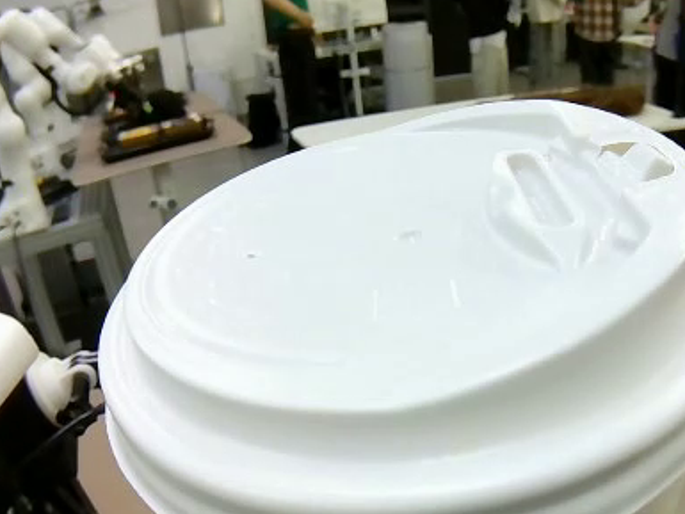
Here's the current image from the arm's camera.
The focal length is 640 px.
quick q: the spot at pixel (413, 52) farther from cam than the spot at pixel (618, 100)? Yes or no?
yes
i need the depth for the spot at pixel (25, 166)
Use metres. Leave out the unit.
1.95
Using depth, how far is the spot at pixel (25, 166) from the spot at pixel (372, 18)? Use metres. Leave out the unit.
3.51
Is the spot at pixel (365, 25) at less than 2 m from the camera? Yes or no?
no
Estimate depth: the spot at pixel (372, 18). Use metres. Leave out the unit.
4.84
